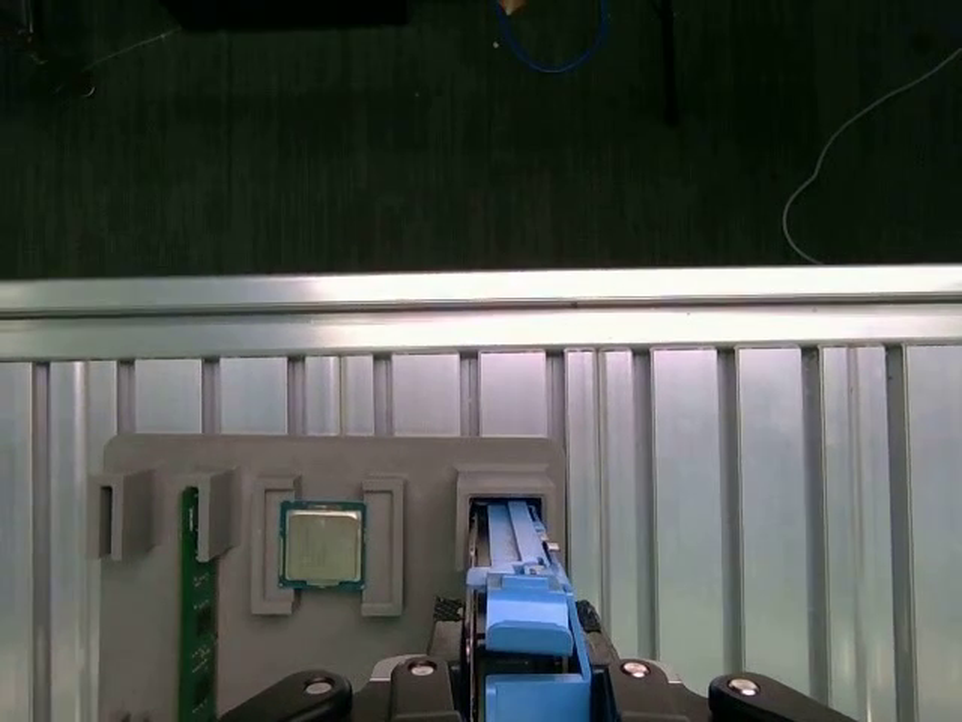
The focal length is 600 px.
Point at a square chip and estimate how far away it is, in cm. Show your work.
Pixel: (322, 533)
Edge pixels: (322, 503), (322, 587)
Size in pixels = 587 - 503 = 84 px
Real size ≈ 3.6 cm
Distance = focal length × real size / size in pixels = 600 × 3.6 / 84 = 25.7 cm
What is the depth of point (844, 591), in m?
0.272
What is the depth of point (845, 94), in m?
1.116
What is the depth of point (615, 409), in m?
0.275
